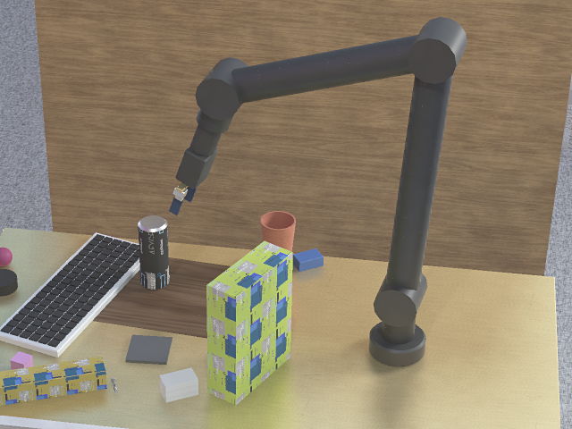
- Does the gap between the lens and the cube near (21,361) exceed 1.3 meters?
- yes
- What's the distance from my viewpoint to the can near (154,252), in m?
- 2.61 meters
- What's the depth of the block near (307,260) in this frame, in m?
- 2.72 meters
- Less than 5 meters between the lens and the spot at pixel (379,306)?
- yes
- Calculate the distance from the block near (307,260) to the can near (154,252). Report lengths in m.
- 0.30 meters
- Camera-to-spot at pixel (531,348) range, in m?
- 2.53 meters
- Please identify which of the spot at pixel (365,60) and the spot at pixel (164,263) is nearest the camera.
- the spot at pixel (365,60)
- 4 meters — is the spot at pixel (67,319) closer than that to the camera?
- yes
